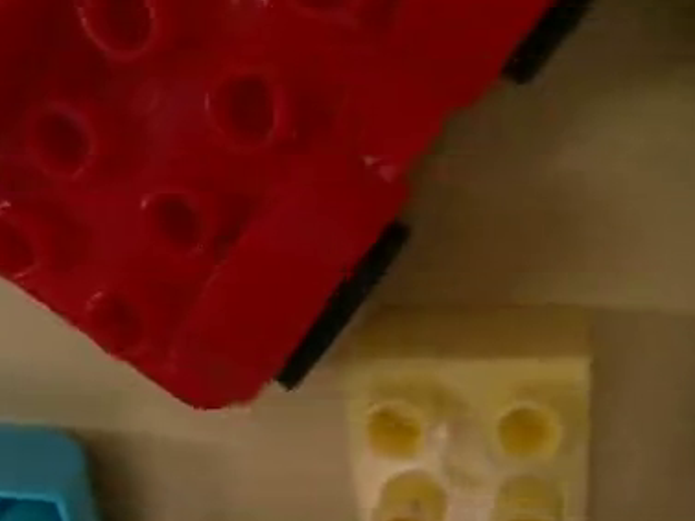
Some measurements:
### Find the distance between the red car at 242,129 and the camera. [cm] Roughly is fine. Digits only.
8

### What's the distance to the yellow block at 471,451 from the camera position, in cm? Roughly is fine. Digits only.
9

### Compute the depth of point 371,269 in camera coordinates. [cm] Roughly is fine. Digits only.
9

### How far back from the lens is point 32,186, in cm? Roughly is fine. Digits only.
9

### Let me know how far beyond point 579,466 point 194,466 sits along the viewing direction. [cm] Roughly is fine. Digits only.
4

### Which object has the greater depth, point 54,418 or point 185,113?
point 54,418

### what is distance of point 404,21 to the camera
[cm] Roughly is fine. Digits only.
7

